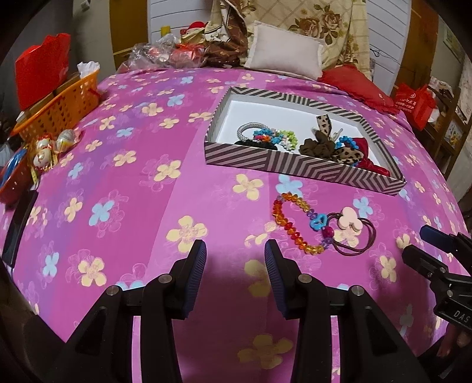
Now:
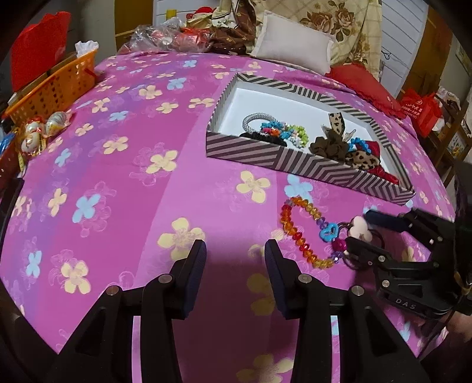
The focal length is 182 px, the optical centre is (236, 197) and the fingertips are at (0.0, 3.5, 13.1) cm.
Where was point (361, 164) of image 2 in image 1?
[346, 159]
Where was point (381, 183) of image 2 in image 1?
[369, 176]
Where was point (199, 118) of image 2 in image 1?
[198, 130]
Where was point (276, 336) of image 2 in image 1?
[274, 317]
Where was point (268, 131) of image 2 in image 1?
[260, 138]
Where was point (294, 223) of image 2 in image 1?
[285, 215]
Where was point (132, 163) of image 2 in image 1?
[141, 173]
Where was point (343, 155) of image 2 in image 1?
[329, 152]
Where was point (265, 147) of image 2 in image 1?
[256, 151]
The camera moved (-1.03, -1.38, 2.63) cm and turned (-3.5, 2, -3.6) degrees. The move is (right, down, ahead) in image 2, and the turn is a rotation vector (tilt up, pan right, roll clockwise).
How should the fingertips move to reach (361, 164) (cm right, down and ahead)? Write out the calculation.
In image 1: (346, 159)
Lens distortion: too large to triangulate
Estimated depth ≈ 17.9 cm
Right of the camera ≈ 15.1 cm
Down from the camera ≈ -4.1 cm
From the fingertips = (right, down, depth) - fingertips = (15.1, -4.1, 17.9) - (0.0, 3.5, 13.1) = (15.1, -7.6, 4.8) cm
Would closing now pinch that exact spot? no
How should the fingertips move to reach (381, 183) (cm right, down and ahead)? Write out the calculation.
In image 1: (369, 176)
Lens distortion: too large to triangulate
Estimated depth ≈ 18.3 cm
Right of the camera ≈ 19.3 cm
Down from the camera ≈ -1.9 cm
From the fingertips = (right, down, depth) - fingertips = (19.3, -1.9, 18.3) - (0.0, 3.5, 13.1) = (19.3, -5.4, 5.2) cm
Would closing now pinch that exact spot? no
